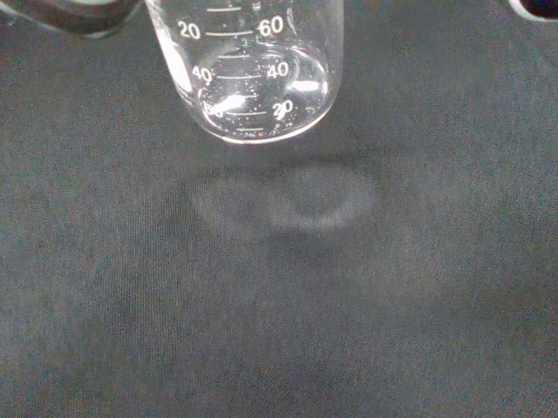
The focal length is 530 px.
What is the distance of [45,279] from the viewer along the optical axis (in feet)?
0.507

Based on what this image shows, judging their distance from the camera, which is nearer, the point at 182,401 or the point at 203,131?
the point at 182,401

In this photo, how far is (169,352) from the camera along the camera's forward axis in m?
0.140

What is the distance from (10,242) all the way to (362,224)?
0.354ft

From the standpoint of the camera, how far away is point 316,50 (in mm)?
155

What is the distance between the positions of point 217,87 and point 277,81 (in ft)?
0.061

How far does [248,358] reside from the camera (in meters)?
0.139

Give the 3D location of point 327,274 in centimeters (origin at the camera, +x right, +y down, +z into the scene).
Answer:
(1.3, 1.9, 15.5)

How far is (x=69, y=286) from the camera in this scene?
0.153 meters

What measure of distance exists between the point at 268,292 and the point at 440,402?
0.053 m

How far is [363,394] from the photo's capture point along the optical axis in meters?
0.133

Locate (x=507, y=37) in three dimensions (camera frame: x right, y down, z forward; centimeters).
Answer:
(9.9, -7.5, 23.5)

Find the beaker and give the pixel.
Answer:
(248,75)

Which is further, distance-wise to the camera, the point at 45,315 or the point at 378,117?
the point at 378,117

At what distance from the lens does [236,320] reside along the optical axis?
0.146 metres

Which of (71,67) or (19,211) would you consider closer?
(19,211)

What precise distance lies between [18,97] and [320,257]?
136 mm

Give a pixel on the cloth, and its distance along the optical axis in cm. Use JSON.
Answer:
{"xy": [279, 305], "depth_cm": 14.9}

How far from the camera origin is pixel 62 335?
0.470 ft
